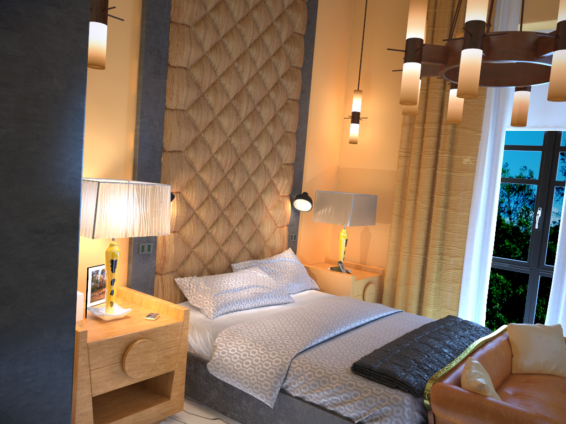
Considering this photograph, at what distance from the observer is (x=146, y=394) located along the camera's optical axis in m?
2.95

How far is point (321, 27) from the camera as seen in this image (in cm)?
480

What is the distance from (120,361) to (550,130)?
3916 millimetres

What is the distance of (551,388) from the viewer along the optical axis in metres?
2.92

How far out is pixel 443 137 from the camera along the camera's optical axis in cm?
442

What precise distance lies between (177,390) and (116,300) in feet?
2.44

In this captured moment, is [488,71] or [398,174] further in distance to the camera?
[398,174]

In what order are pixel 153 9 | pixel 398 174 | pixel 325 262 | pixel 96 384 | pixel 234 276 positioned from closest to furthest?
pixel 96 384 < pixel 153 9 < pixel 234 276 < pixel 398 174 < pixel 325 262

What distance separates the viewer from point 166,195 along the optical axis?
2.84 m

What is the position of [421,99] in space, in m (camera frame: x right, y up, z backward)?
(1.28, 1.14, -4.52)

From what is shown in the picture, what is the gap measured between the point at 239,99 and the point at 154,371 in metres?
2.18

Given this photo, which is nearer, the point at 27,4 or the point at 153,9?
the point at 27,4

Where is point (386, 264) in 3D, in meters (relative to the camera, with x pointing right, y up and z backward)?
(1.01, -0.41, -4.79)

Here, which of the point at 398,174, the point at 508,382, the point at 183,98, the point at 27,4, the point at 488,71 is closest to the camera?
the point at 27,4

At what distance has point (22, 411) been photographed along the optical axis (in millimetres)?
1651

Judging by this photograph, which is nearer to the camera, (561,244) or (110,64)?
(110,64)

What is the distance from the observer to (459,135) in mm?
4372

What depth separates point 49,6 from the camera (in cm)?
156

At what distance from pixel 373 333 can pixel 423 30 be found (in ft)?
6.11

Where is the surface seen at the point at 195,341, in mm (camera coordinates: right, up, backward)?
(-567, -777, -3192)

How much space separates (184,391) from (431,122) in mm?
3098

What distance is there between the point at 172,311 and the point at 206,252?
895 mm

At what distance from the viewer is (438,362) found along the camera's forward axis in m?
2.71
